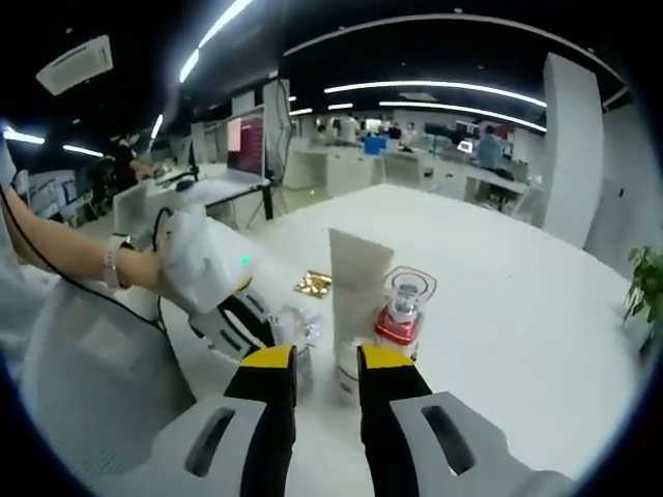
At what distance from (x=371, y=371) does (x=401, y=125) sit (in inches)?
219.97

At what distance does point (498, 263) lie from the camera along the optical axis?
44.8 centimetres

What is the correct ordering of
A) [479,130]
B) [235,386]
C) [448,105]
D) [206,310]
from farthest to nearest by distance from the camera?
[448,105]
[479,130]
[206,310]
[235,386]

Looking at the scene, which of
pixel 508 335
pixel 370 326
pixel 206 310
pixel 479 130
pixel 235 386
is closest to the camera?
pixel 235 386

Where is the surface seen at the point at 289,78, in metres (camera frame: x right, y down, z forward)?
(-0.892, -4.005, 3.934)

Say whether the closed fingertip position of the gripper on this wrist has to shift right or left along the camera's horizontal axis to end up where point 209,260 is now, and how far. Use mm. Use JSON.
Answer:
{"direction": "left", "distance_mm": 93}

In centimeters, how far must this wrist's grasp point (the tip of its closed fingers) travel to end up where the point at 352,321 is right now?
6.0

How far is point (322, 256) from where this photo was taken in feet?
1.668

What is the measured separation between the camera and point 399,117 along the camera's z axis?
438.2cm

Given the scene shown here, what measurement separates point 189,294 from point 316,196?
3.395 m

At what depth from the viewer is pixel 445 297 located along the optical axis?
0.365 m

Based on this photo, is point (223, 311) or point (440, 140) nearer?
point (223, 311)

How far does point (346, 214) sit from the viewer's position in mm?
738

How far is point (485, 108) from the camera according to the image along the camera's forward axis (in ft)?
10.314

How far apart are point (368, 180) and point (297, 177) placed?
1501 millimetres

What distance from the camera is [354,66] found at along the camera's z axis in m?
3.359

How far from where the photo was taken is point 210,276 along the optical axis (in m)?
0.139

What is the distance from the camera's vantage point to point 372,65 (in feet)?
10.553

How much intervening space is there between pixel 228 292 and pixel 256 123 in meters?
0.618

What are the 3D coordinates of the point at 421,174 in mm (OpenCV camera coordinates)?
(847, -684, 1792)

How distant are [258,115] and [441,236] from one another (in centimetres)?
66.1

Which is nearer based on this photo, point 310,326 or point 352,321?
point 352,321

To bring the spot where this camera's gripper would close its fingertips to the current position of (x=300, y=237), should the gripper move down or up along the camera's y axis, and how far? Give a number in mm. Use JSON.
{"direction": "up", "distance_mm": 88}

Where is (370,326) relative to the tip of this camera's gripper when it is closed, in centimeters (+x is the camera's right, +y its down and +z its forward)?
(2.5, 1.0, 4.9)

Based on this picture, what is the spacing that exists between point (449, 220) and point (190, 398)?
84.8 cm

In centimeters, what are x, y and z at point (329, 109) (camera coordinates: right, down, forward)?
(5.1, -330.7, 442.7)

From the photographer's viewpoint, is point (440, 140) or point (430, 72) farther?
point (440, 140)
